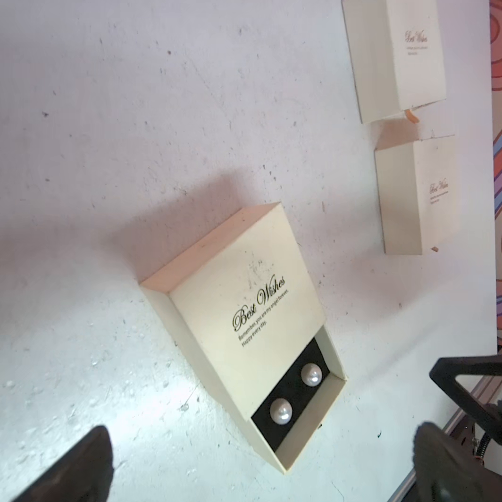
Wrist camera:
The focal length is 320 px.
1. Left or right of the claw is the box located at column 390, row 16?
(A) right (B) left
A
2. Ignoring left-right and up-down, how far ahead of the fingers along the approach axis is the box located at column 390, row 16?
(A) 22.7 cm (B) 46.7 cm (C) 197.3 cm (D) 95.9 cm
A
